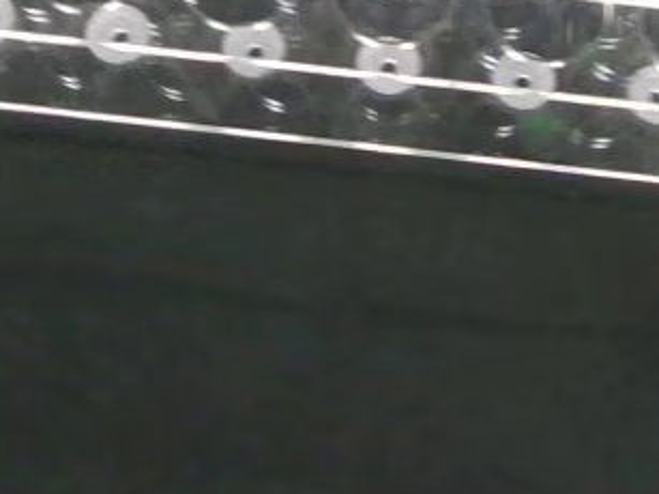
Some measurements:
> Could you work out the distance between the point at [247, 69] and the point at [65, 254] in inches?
roughly 1.8in
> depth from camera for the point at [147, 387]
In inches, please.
roughly 8.7in
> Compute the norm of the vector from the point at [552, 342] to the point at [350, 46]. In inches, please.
roughly 2.5in
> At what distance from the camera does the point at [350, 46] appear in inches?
roughly 9.1in
